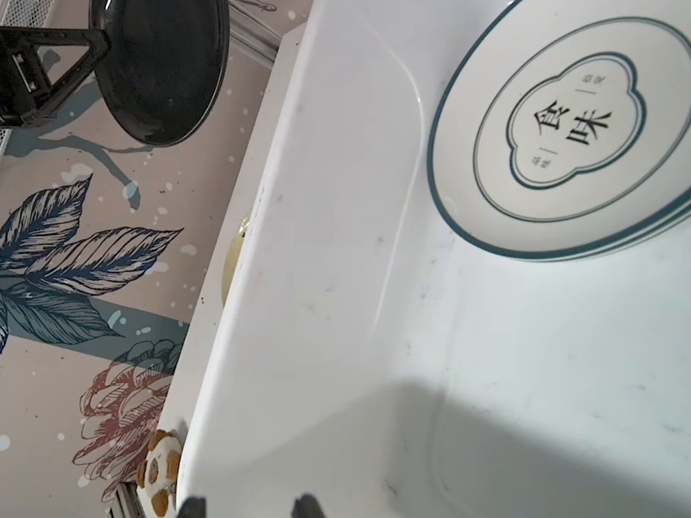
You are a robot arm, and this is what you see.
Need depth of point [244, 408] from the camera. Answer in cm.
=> 29 centimetres
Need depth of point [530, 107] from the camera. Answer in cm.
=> 33 centimetres
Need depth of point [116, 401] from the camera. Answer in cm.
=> 70 centimetres
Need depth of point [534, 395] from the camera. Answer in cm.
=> 29 centimetres
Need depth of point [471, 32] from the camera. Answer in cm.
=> 38 centimetres
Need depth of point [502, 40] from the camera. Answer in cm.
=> 35 centimetres
